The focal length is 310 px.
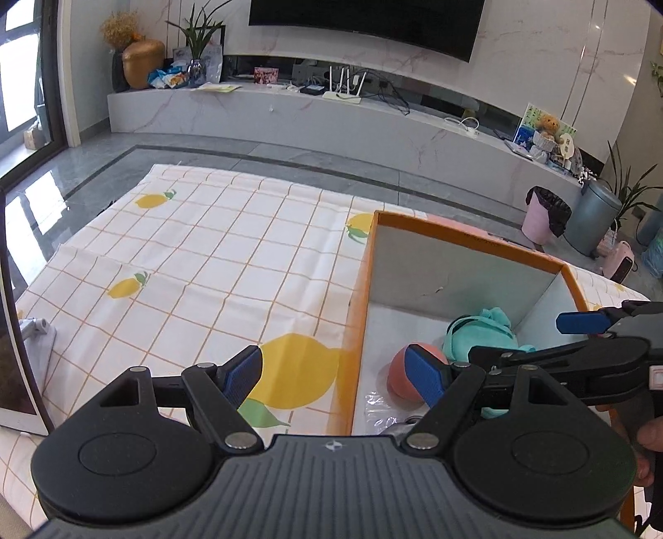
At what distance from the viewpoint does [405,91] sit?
148.2 cm

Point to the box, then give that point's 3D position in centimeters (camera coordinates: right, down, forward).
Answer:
[468, 236], at (12.1, -3.6, 25.9)

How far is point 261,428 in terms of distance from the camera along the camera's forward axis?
221 millimetres

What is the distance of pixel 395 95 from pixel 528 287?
158.7cm

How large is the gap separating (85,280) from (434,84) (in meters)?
1.777

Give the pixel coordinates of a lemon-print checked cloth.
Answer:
[207, 257]

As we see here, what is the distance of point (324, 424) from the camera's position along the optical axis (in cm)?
23.2

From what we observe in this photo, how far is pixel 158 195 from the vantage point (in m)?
0.423

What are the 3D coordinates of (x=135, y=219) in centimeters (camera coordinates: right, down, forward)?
(-28.6, -8.4, 37.6)

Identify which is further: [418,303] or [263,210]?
[263,210]

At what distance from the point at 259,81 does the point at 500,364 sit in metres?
1.921

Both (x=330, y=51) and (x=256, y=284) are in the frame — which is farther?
(x=330, y=51)

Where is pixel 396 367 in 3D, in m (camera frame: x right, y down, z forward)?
(0.052, 0.074, 0.246)

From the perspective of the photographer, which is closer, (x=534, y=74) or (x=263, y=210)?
(x=263, y=210)

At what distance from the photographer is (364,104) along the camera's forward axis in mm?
1391

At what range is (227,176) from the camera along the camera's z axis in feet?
1.554

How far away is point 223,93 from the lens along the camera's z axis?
1.400m

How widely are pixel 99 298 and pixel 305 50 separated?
172.1 centimetres

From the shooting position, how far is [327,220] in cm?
42.3
